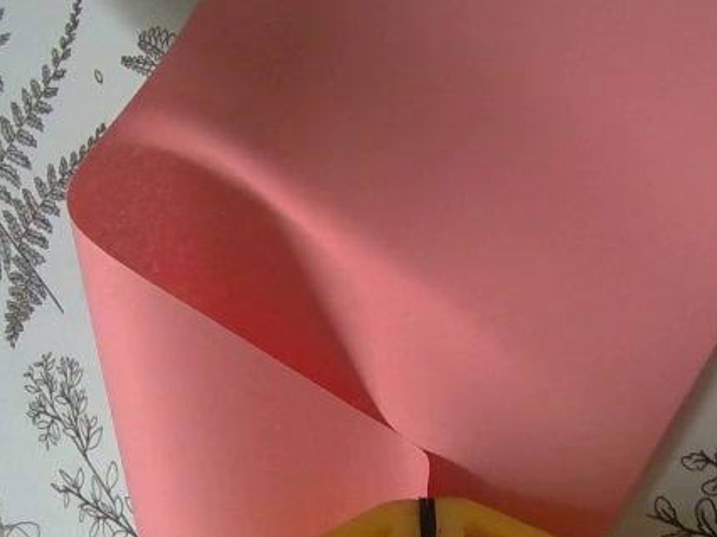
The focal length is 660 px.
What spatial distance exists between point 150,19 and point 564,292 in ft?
0.307

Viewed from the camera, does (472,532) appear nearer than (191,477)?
Yes

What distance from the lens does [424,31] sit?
99 millimetres

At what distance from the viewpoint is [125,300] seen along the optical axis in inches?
4.55

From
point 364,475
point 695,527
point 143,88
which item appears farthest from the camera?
point 143,88

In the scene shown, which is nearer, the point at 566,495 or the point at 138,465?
the point at 566,495

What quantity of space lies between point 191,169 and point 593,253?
0.227 feet

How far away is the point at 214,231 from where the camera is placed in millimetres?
114

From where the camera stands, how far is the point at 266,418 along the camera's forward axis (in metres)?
0.106

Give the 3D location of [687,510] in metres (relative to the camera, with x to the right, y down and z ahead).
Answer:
(0.042, 0.031, 0.079)

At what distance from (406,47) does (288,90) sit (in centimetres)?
2.1

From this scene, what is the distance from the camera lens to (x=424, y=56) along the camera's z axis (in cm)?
9.9

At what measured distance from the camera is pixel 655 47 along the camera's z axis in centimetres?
8.3

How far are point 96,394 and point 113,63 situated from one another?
6.4 centimetres

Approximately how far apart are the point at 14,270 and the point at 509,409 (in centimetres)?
10.8

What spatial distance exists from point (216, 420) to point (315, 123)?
51mm

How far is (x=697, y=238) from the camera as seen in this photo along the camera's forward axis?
8.0 cm

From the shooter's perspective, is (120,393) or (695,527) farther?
(120,393)

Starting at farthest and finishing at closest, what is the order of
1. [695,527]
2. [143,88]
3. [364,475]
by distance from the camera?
[143,88], [364,475], [695,527]

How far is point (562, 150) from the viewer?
8.8 centimetres

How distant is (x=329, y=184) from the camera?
104mm

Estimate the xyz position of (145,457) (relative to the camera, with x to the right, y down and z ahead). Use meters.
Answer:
(-0.037, 0.033, 0.116)

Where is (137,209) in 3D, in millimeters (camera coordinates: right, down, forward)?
(-37, -10, 116)
